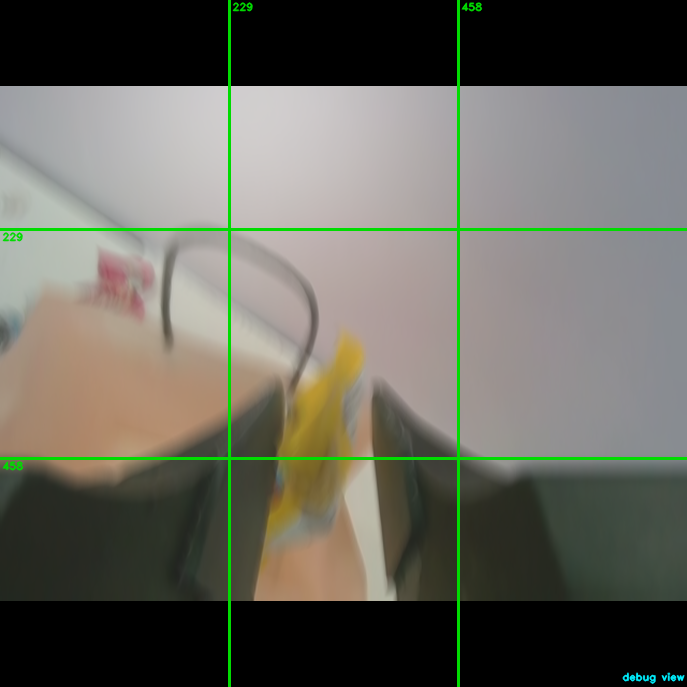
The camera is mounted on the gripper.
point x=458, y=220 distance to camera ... 13 in
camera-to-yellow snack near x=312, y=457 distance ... 6 in
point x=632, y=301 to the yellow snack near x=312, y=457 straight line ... 11 in
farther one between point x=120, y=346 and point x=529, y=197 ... point x=529, y=197
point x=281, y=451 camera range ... 6 in
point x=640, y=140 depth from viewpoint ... 9 in
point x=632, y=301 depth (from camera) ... 12 in
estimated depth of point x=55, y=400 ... 9 in
